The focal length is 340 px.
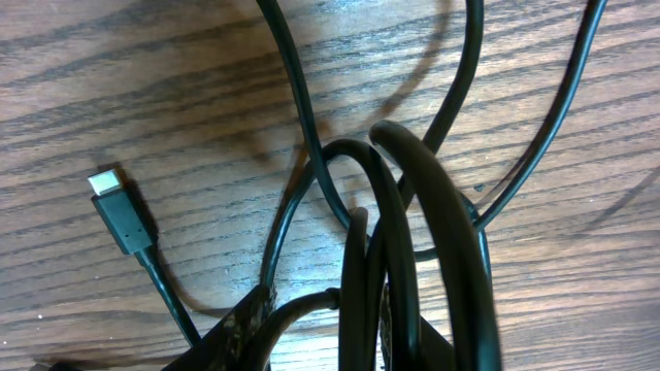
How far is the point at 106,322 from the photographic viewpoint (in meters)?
0.133

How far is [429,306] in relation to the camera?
15.5cm

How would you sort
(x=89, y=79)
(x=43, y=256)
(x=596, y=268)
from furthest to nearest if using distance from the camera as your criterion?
(x=596, y=268), (x=43, y=256), (x=89, y=79)

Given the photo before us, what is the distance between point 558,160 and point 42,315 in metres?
0.210

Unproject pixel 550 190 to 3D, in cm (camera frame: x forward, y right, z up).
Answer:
(13.7, 9.0, -0.2)

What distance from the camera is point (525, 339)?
17.5cm

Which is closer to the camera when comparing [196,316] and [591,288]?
[196,316]

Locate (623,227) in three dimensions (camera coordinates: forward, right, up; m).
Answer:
(0.152, 0.134, -0.019)

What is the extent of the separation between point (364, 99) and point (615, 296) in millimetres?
171

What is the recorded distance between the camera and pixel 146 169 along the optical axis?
11.1cm

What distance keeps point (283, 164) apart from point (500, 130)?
0.081 m

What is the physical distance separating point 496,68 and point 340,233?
0.081 meters

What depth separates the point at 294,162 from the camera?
4.60 inches

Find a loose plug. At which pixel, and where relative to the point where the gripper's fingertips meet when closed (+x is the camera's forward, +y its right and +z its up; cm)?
(114, 207), offset (1.4, -7.0, 2.7)

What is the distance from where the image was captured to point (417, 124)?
11.8cm

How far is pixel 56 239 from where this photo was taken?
0.381 feet

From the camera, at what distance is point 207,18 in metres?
0.095

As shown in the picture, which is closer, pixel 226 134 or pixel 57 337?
pixel 226 134
